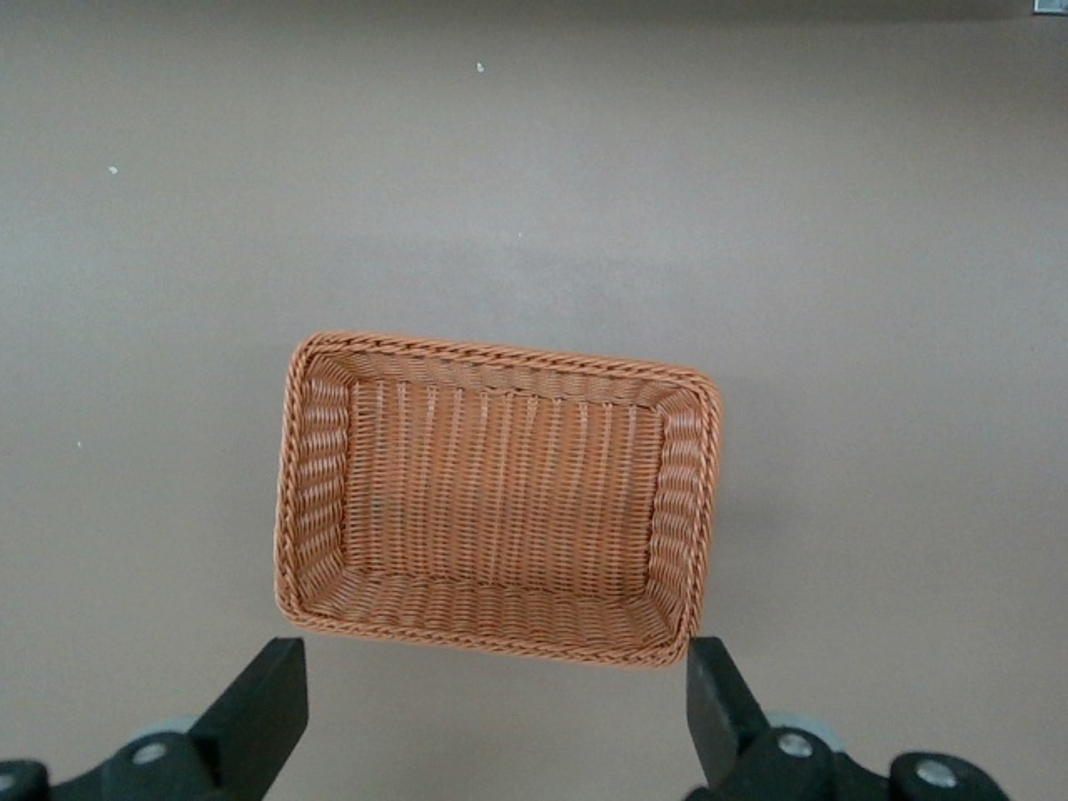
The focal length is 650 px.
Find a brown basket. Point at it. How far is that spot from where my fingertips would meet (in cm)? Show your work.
Where the fingertips would meet: at (498, 652), depth ≈ 16.4 cm
Brown basket: at (484, 496), depth ≈ 57.8 cm
Forward = object depth - fingertip depth = 57.8 - 16.4 = 41.4 cm
Right of the fingertips ≈ -3.8 cm
Down from the fingertips ≈ 1.7 cm
Total distance = sqrt(forward^2 + right^2 + down^2) = sqrt(41.4^2 + (-3.8)^2 + 1.7^2) = 41.6 cm
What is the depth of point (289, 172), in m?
0.57
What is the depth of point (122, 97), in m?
0.57
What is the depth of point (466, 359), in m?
0.48
